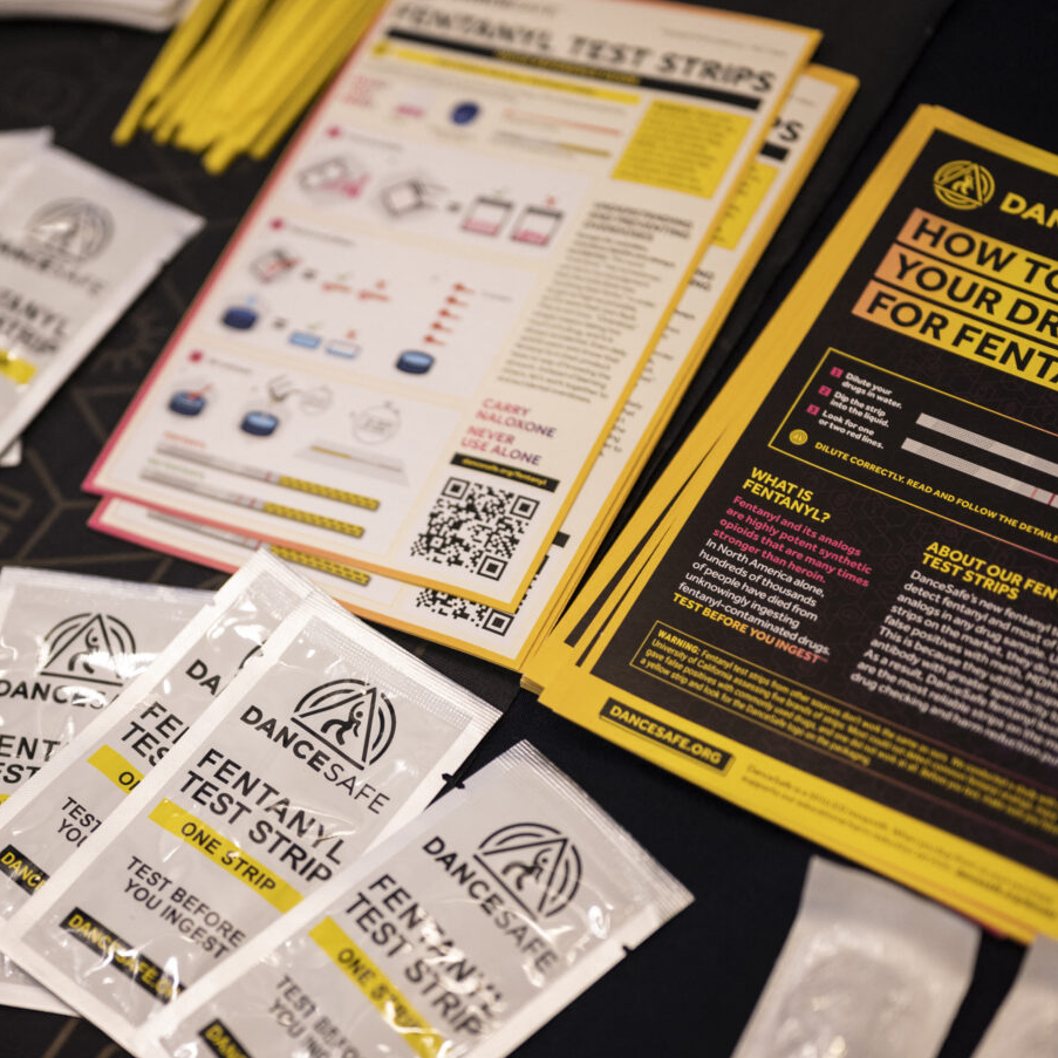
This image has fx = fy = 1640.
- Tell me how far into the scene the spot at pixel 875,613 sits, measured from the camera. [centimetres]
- 45.8 centimetres
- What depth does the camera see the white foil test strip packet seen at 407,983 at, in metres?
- 0.436 metres
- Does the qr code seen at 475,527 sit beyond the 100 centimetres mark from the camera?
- no
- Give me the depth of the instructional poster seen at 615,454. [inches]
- 19.4 inches
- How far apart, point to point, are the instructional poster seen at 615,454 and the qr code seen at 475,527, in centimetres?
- 4.8 centimetres
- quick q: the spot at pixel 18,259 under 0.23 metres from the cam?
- no
